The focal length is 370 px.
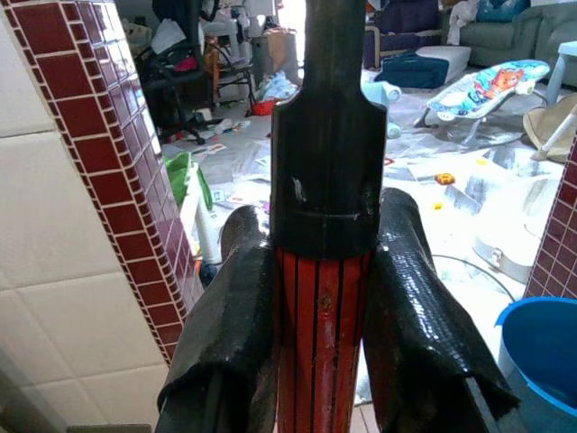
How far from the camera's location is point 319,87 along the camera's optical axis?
6.1 centimetres

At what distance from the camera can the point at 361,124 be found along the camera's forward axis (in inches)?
2.46

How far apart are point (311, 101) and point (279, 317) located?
0.141ft

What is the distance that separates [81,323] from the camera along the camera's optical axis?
62.6 cm

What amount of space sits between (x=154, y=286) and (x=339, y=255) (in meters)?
0.583

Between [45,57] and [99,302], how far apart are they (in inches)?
14.89

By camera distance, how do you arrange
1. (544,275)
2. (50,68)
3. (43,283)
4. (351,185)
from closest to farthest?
(351,185) < (50,68) < (43,283) < (544,275)

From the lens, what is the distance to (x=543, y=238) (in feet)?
3.015

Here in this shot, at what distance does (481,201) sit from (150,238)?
1343 millimetres

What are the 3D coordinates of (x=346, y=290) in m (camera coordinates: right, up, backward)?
(0.011, -0.015, -0.073)

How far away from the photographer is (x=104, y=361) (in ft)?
2.249

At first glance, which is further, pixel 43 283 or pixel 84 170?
pixel 43 283

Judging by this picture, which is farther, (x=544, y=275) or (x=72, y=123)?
(x=544, y=275)

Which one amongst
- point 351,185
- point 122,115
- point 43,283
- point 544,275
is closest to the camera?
point 351,185

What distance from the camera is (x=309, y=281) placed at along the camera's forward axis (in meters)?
0.072

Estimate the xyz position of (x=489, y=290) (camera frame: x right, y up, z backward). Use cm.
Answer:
(59.4, -21.8, -109.2)

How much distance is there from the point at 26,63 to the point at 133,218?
0.728ft

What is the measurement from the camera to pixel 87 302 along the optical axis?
1.977ft

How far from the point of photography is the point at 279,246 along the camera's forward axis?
0.242 feet

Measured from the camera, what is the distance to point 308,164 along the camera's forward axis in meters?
0.065

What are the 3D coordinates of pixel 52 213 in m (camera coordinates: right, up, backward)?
(-0.332, 0.005, -0.510)

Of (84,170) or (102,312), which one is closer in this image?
(84,170)

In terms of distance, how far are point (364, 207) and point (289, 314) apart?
2.8 cm
